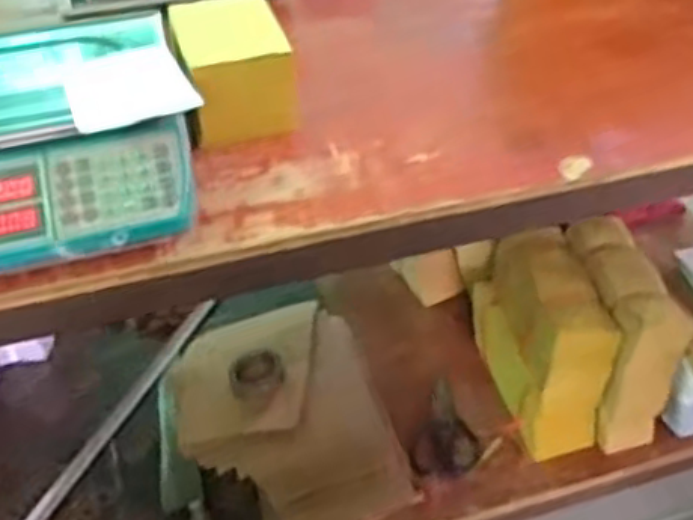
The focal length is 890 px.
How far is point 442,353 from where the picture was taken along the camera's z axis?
57.02 inches

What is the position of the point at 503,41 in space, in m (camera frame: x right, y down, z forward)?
(0.202, -0.280, 1.119)

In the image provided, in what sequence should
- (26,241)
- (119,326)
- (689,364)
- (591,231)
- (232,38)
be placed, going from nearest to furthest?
(26,241)
(232,38)
(689,364)
(591,231)
(119,326)

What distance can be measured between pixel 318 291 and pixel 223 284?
16.5cm

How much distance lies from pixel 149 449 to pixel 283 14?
2.161 ft

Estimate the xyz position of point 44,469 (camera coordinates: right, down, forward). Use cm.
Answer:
(-42.6, 29.4, 133.7)

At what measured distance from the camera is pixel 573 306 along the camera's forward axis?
1.210m

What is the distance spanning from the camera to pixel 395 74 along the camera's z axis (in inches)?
44.65

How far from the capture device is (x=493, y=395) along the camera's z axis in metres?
1.389

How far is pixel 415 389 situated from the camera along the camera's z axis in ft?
4.721

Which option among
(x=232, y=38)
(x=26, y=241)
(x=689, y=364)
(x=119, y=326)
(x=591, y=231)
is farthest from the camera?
(x=119, y=326)

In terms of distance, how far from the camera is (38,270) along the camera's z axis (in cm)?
83.5

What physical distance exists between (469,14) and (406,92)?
0.617 feet

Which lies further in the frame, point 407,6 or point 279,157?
point 407,6

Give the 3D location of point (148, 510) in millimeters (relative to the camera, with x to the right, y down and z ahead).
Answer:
(-261, 331, 1248)

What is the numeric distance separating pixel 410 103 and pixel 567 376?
422 millimetres

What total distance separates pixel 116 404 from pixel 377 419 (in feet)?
1.418

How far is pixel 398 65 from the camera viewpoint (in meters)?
1.147

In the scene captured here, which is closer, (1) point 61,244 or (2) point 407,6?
(1) point 61,244

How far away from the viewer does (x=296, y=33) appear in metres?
1.292

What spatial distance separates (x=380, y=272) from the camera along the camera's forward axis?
1518mm

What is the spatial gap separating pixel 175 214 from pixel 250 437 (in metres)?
0.455
